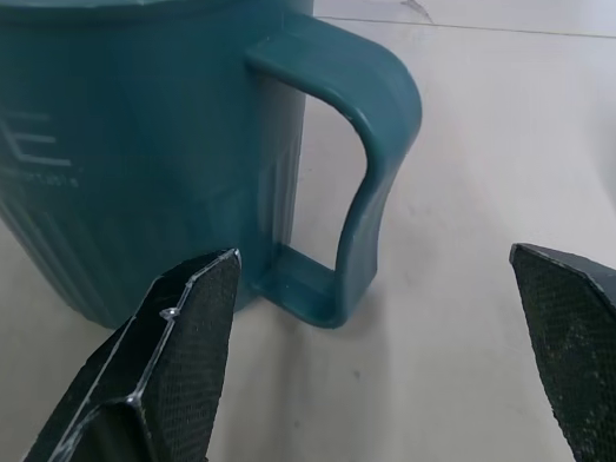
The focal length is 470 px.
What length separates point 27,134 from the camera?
0.250ft

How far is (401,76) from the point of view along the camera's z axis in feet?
0.286

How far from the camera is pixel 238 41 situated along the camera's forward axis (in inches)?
2.98

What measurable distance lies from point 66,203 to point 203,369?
0.042 meters

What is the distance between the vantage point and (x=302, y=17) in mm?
86

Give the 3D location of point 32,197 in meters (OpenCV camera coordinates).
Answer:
(-0.052, -0.006, 0.089)

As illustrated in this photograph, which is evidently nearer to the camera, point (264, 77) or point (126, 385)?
point (126, 385)

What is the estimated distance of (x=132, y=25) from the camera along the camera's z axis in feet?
0.213

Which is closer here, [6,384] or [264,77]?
[264,77]

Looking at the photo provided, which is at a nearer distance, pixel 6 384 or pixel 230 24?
pixel 230 24

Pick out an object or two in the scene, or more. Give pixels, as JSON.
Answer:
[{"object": "loop handle", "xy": [351, 177]}]

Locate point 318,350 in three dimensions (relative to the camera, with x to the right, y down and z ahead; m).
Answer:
(0.003, 0.032, 0.128)

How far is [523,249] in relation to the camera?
92 mm

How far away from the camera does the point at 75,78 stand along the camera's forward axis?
6.9cm

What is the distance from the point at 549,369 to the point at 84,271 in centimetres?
9.9

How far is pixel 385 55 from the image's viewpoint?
8.7cm

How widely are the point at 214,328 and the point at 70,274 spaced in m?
0.049
